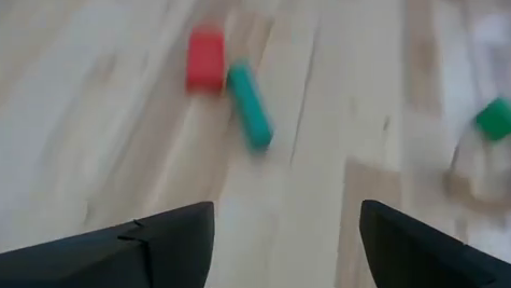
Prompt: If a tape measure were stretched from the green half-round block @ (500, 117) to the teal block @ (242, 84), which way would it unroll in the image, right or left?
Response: left

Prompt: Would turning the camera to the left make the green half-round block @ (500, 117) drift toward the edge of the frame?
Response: yes

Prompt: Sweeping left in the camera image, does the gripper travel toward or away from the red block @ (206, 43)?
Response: toward

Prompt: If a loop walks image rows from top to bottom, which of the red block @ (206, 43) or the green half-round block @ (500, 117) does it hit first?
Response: the red block

